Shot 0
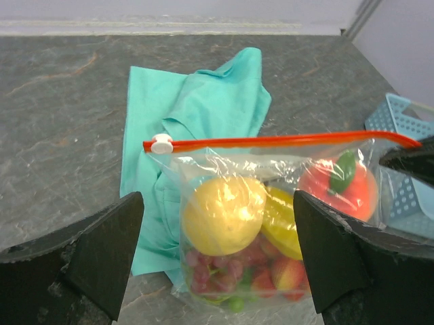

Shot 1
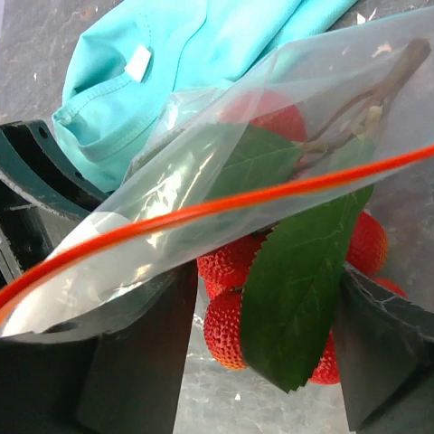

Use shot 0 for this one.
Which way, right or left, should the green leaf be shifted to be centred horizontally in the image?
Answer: left
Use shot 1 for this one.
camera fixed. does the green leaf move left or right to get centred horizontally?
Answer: left
